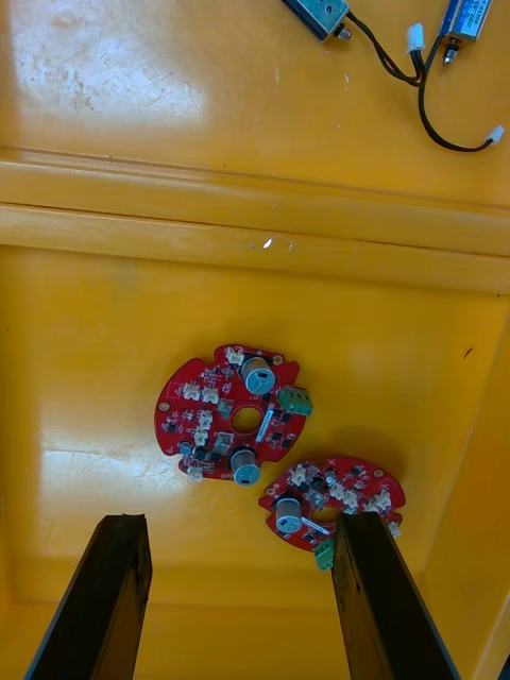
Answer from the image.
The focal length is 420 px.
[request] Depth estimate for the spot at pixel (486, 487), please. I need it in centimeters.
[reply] Somewhere near 25.1 centimeters.
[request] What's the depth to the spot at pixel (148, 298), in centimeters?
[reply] The camera is 22.7 centimeters from the spot at pixel (148, 298).
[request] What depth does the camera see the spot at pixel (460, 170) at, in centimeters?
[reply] The depth is 21.5 centimeters.
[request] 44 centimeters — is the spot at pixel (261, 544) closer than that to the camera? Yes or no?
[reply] yes
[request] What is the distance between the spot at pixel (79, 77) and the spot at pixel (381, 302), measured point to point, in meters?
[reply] Straight line: 0.190 meters.
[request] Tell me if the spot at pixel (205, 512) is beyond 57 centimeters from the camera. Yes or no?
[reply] no
